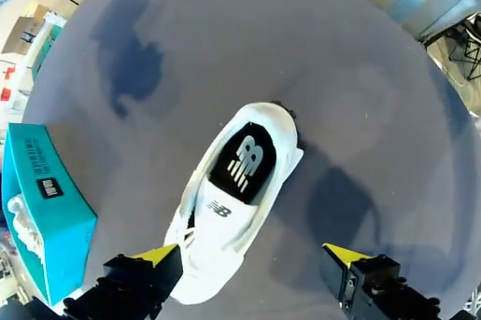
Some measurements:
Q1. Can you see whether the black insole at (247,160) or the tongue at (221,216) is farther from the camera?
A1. The black insole.

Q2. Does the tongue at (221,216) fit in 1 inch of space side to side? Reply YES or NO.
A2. NO.

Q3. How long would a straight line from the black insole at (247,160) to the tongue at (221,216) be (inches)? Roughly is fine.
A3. Roughly 3 inches.

